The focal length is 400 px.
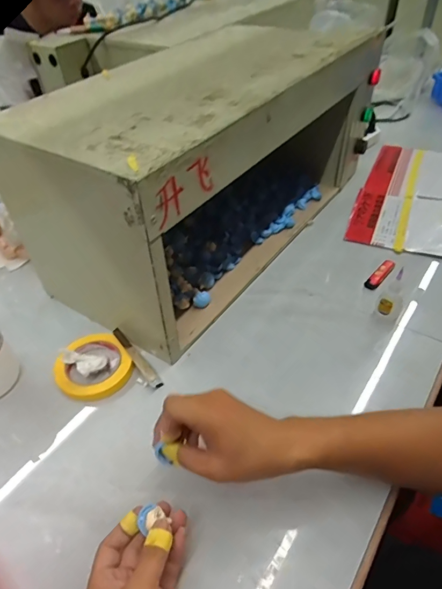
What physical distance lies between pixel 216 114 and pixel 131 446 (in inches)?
16.17

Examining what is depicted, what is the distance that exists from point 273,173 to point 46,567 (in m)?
0.76

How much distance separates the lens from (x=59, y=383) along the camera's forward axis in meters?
0.54

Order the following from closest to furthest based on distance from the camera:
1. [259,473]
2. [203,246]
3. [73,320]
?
[259,473] < [73,320] < [203,246]

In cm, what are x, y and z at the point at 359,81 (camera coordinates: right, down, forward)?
(24.5, -37.5, 75.2)

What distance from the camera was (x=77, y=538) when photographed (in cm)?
40.5

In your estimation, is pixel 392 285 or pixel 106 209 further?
pixel 392 285

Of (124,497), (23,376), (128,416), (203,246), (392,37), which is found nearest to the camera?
(124,497)

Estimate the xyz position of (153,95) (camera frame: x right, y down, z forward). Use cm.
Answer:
(-8.9, -26.1, 55.5)

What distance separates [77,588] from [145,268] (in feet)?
1.10

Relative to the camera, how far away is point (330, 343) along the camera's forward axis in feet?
1.90

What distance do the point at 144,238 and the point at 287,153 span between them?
1.632ft

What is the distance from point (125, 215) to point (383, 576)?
608mm

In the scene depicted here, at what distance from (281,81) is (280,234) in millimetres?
262

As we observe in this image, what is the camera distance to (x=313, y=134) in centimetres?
80.0

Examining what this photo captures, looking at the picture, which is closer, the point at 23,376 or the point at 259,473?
the point at 259,473

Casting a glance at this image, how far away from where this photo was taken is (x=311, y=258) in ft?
2.38

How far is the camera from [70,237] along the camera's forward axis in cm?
53.6

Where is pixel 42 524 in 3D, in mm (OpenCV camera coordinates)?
(-194, 250, 417)

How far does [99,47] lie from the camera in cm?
81.6

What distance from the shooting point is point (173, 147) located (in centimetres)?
43.7

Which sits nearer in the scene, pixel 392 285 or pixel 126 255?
pixel 126 255

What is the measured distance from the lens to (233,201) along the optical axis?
0.80m
